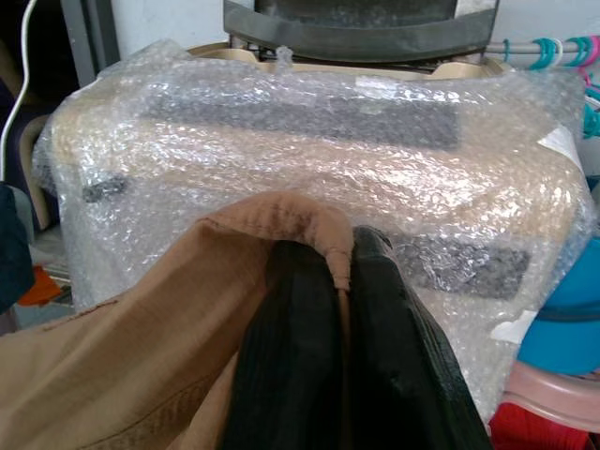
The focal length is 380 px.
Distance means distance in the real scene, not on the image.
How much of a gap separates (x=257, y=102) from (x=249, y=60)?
0.34 m

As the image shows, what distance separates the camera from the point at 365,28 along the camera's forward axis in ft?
2.02

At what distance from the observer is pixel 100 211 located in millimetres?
404

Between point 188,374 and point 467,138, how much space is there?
0.29 m

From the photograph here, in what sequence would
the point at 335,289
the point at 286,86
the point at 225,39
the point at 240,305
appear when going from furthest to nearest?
1. the point at 225,39
2. the point at 286,86
3. the point at 240,305
4. the point at 335,289

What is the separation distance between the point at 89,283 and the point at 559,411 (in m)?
0.69

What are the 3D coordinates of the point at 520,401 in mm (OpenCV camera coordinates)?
(360, 296, 606)

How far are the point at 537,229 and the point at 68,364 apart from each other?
30.9 cm

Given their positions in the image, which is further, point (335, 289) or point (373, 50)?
point (373, 50)

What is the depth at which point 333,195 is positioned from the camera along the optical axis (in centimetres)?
32.0

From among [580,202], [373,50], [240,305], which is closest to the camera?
[240,305]

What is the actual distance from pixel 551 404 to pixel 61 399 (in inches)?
27.79

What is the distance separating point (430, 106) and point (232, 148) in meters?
0.18

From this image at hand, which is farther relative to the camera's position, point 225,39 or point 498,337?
point 225,39

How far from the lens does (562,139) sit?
0.967 ft

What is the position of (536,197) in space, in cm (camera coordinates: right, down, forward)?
(17.9, -1.5, 28.3)

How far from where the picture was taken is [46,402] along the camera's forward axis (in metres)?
0.10

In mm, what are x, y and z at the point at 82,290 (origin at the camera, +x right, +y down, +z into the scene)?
(-257, 87, 456)

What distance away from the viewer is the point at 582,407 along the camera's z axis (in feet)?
1.87

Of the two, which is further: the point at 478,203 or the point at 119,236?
the point at 119,236

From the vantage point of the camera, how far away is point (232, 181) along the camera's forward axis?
1.124 ft

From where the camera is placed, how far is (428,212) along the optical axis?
304 millimetres

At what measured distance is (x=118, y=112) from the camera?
38.2 cm
